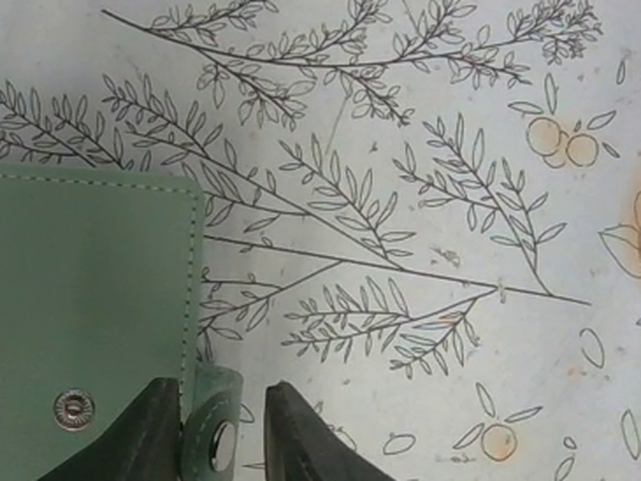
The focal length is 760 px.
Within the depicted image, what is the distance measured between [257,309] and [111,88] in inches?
2.49

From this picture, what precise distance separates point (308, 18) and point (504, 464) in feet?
0.40

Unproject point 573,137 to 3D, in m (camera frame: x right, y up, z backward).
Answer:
(0.062, 0.025, -0.201)

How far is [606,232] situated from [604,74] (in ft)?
0.13

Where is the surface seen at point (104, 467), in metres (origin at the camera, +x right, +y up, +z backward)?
(-0.027, -0.029, -0.092)

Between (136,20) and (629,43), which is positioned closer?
(136,20)

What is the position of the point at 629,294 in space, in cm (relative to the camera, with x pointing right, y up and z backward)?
(7.7, -1.4, -20.2)

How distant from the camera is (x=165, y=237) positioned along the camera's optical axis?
164 mm

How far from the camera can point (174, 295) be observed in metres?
0.16

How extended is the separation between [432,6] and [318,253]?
0.219ft

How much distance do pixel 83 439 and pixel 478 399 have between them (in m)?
0.10

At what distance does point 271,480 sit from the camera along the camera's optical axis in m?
0.13

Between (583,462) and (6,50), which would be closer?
(6,50)

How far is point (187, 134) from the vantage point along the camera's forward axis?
183mm

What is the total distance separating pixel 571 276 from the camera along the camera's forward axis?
0.655 feet

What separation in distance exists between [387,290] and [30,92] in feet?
0.32

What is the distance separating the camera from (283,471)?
0.10 meters

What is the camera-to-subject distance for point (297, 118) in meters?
0.19

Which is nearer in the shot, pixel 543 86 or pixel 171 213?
pixel 171 213

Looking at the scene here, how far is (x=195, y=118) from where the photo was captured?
18.3 cm

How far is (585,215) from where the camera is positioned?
20.1 cm
